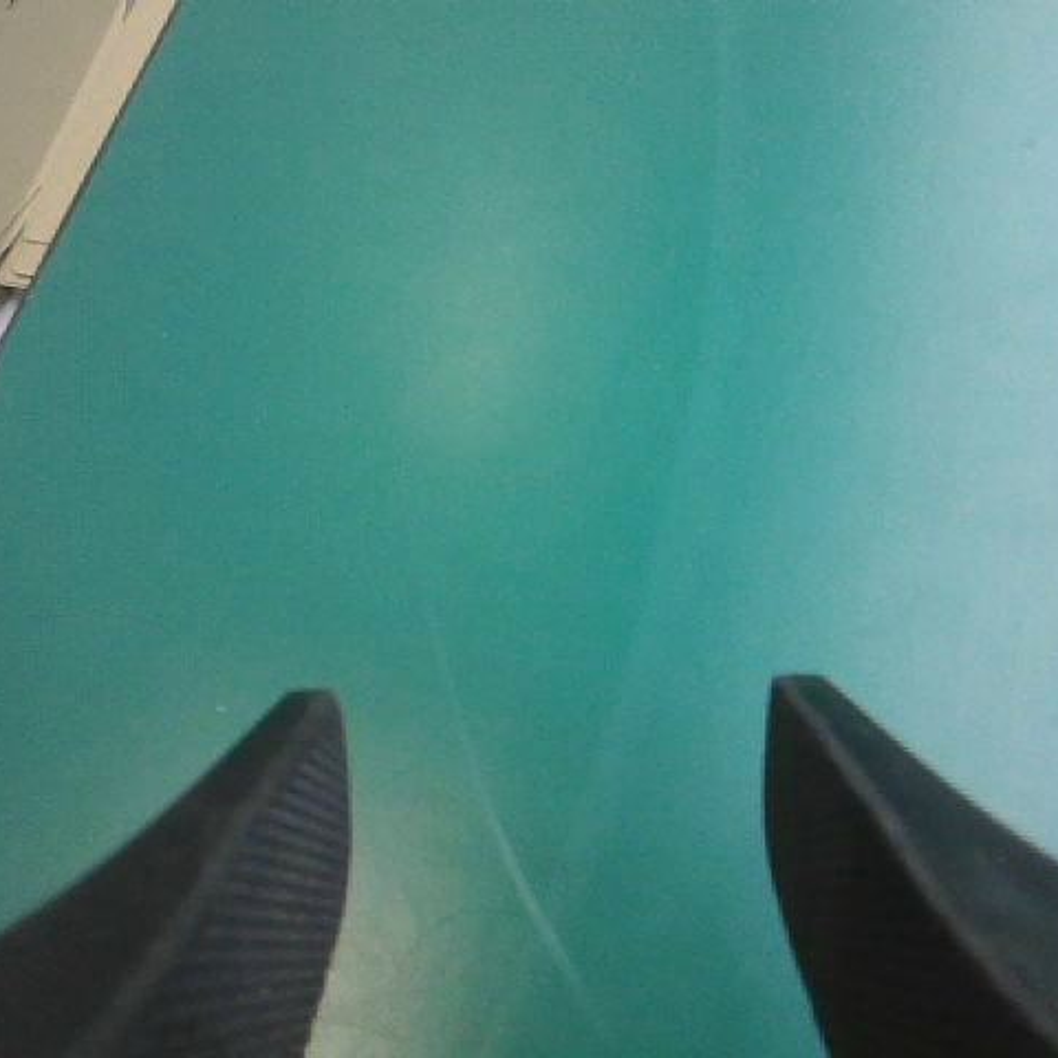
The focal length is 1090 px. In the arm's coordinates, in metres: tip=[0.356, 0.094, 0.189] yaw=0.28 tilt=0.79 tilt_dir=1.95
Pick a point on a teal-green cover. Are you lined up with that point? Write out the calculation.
Teal-green cover: at (774, 331)
Spot straight below the gripper: (617, 852)
Offset right in the picture: about 0.046 m
Offset up in the picture: about 0.119 m
Picture right, in the arm's axes = (cos(yaw), sin(yaw)) = (cos(0.28), sin(0.28)) = (0.961, 0.276)
Picture up, in the arm's axes = (-sin(yaw), cos(yaw)) = (-0.276, 0.961)
Move = offset right * picture right + offset up * picture up = 0.046 * (0.961, 0.276) + 0.119 * (-0.276, 0.961) = (0.011, 0.127) m
New position = tip + move = (0.356, 0.094) + (0.011, 0.127) = (0.367, 0.221) m
Distance to move = sqrt(0.011^2 + 0.127^2) = 0.127 m
Lined up (within 0.02 m)? 0.127 >= 0.02, so no
